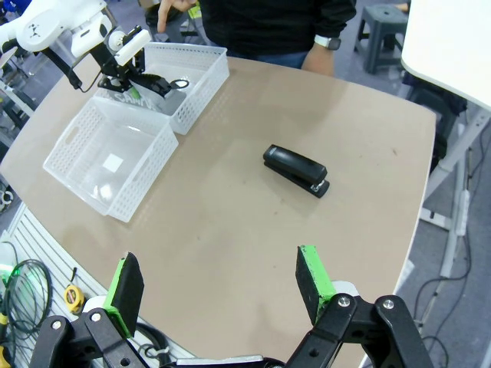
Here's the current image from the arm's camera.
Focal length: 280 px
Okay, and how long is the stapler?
About 11.9 centimetres
